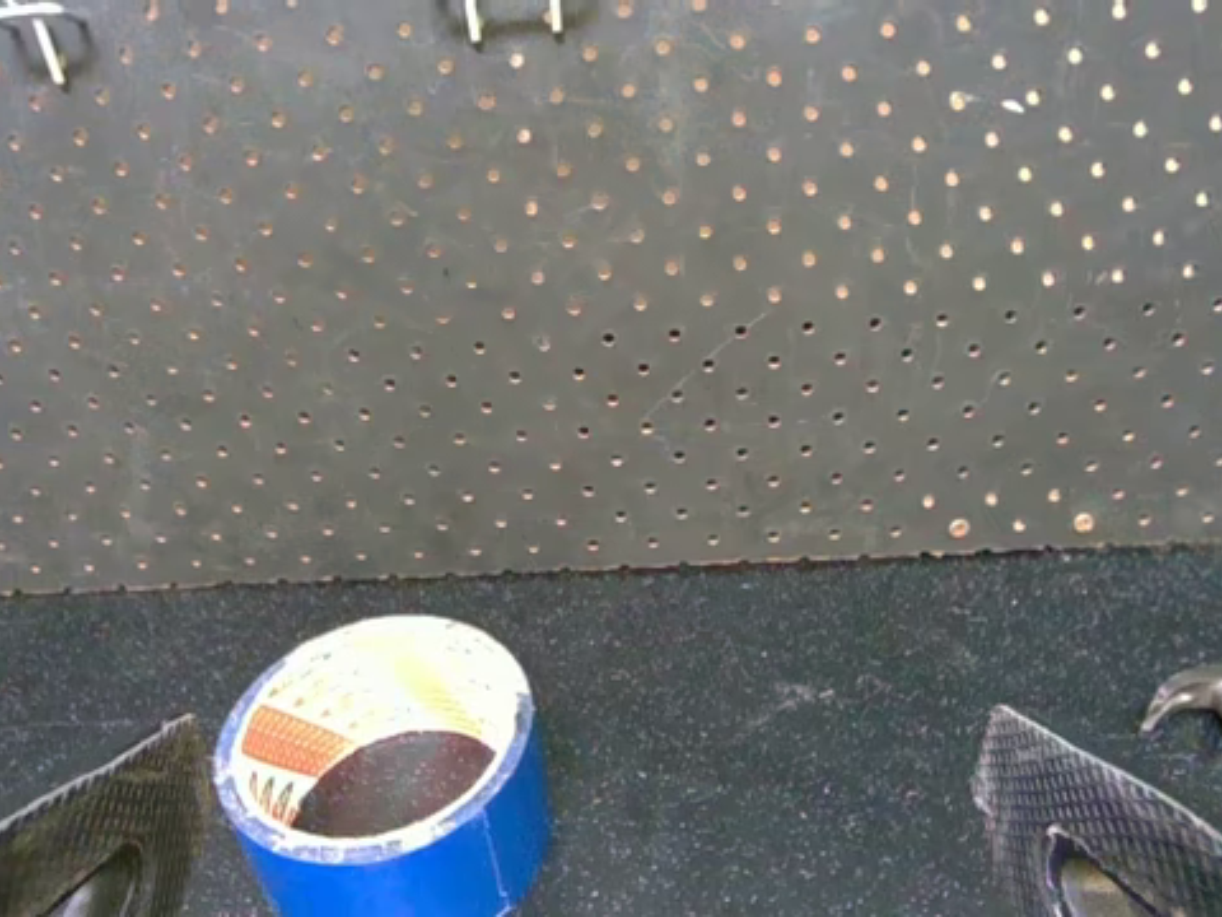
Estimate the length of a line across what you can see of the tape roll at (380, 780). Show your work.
True size: about 9.5 cm
Edge pixels: (217, 766), (540, 766)
Size in the image = 540 - 217 = 323 px
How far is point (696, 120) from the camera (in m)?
0.30
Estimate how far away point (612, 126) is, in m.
0.30
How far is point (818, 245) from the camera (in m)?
0.31
